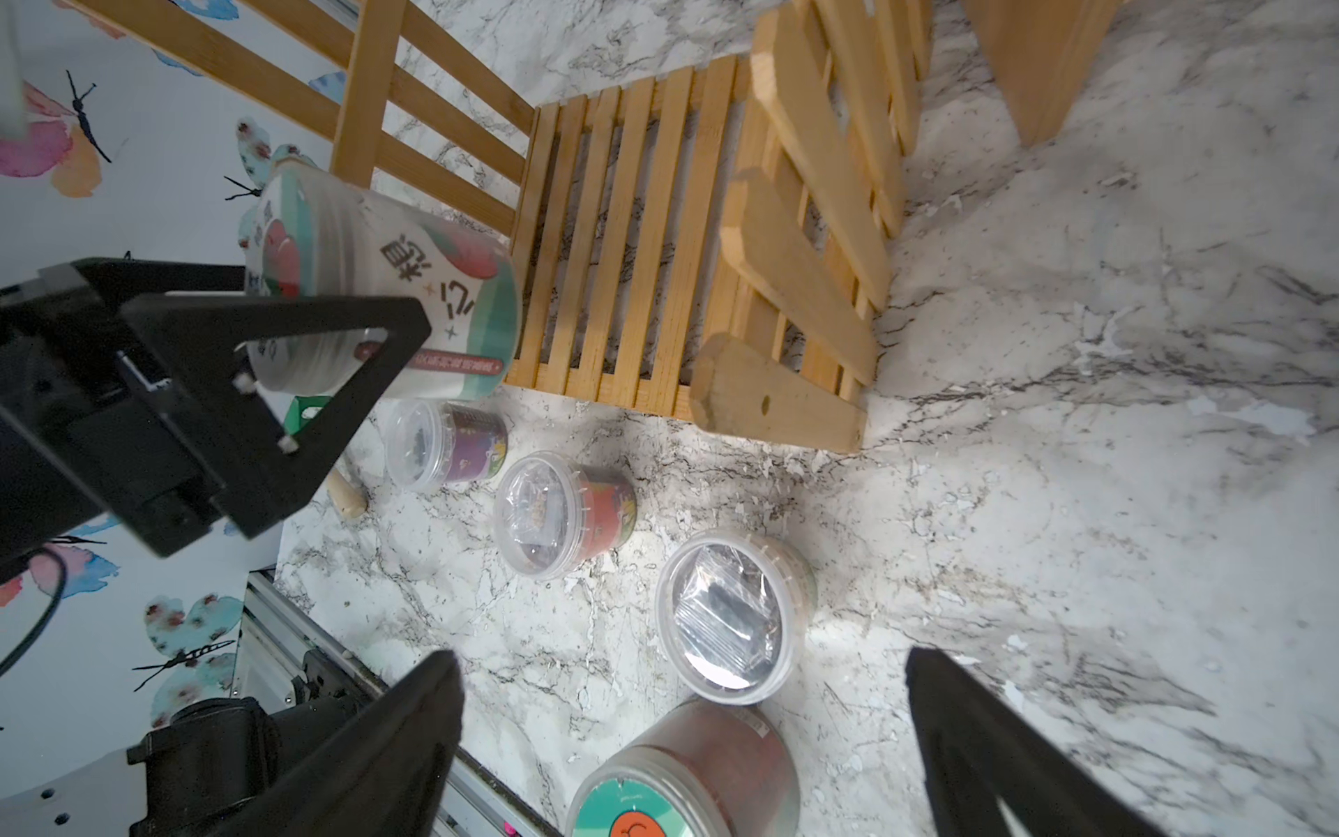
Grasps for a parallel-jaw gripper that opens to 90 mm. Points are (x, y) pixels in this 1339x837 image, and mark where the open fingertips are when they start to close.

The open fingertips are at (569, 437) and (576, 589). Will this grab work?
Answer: Yes

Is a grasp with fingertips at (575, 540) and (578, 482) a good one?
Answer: No

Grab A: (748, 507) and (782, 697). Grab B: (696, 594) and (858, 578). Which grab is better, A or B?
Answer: A

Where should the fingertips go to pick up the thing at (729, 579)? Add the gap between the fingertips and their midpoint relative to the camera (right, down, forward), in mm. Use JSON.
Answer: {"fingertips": [[705, 516], [795, 698]], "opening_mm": 90, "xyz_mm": [38, 88, 237]}

